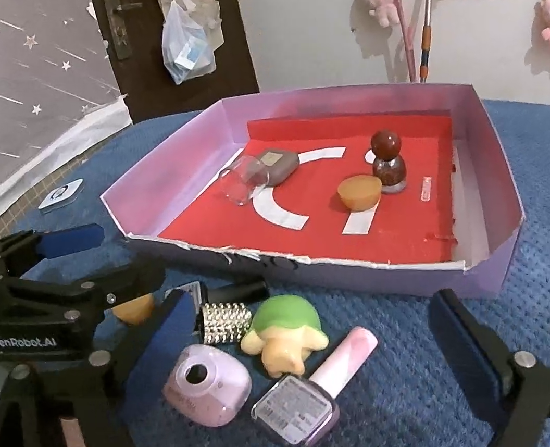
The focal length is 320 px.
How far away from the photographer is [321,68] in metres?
1.362

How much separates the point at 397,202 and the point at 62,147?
2.609 ft

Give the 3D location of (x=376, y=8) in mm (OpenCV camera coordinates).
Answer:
(373, -830, 982)

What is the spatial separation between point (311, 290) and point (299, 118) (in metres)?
0.236

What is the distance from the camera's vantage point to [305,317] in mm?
168

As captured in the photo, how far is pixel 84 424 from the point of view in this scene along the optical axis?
49mm

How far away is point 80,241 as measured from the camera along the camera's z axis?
0.716 ft

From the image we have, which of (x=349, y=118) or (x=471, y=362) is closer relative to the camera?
(x=471, y=362)

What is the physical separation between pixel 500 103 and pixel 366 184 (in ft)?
1.015

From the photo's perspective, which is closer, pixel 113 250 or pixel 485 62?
pixel 113 250

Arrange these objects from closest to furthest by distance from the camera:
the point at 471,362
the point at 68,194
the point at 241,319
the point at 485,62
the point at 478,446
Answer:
the point at 471,362, the point at 478,446, the point at 241,319, the point at 68,194, the point at 485,62

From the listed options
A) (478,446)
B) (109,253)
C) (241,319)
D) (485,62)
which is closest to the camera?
(478,446)

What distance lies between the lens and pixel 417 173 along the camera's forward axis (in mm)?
279

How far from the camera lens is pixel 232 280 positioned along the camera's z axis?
0.241 m

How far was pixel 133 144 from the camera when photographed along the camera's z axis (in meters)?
0.590

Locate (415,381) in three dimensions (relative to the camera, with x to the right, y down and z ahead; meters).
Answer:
(0.073, 0.087, 0.145)

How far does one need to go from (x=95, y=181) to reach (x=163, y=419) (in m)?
0.448

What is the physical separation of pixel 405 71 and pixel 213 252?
1336 mm

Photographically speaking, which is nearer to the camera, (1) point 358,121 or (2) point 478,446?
(2) point 478,446

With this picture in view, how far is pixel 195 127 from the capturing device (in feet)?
1.194

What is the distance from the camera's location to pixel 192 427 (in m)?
0.155

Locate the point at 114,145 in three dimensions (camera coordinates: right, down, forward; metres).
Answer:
(-0.359, -0.166, 0.629)

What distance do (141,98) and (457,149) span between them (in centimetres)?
96.5
